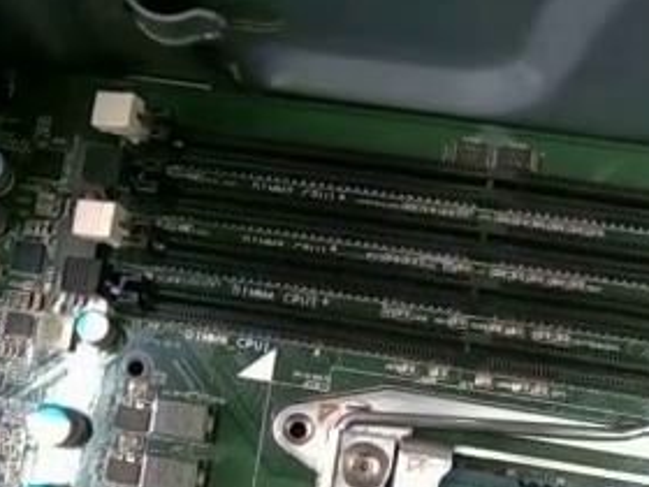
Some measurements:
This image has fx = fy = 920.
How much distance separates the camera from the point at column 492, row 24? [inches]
approx. 6.3 in
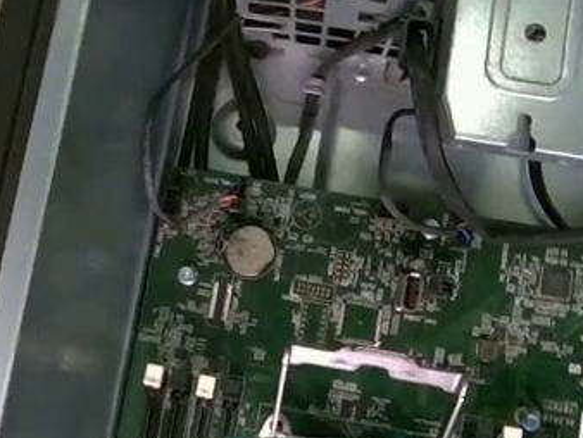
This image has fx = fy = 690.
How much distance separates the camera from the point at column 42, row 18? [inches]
approx. 5.3 in
